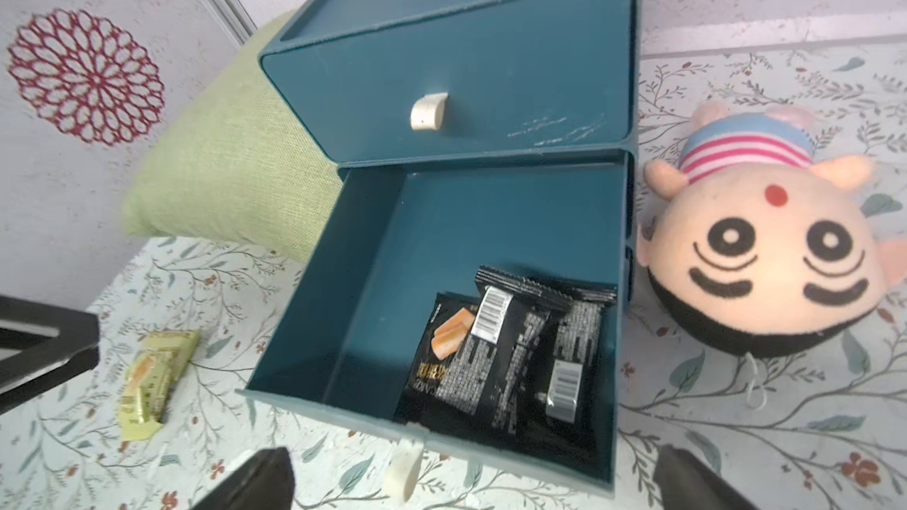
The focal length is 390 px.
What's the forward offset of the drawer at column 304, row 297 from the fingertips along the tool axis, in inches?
Around 5.4 in.
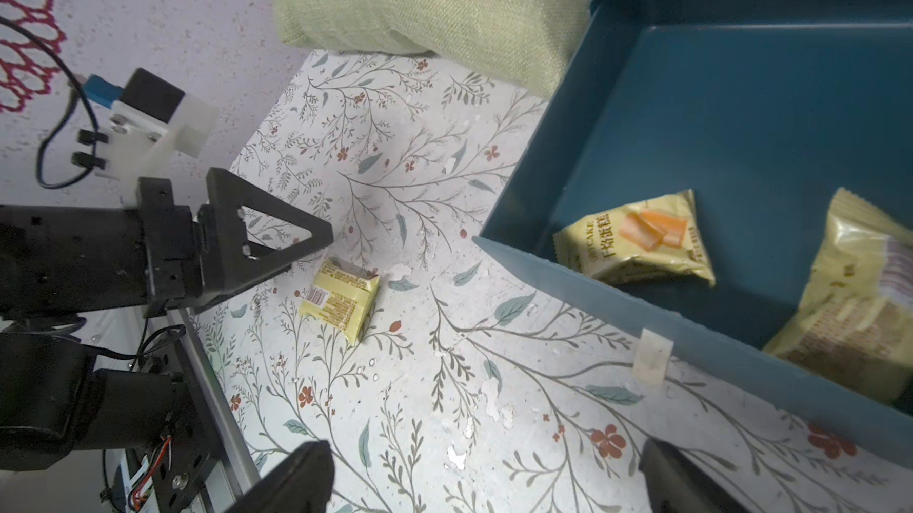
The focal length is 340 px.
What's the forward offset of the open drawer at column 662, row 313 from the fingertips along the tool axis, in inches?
Around 1.7 in.
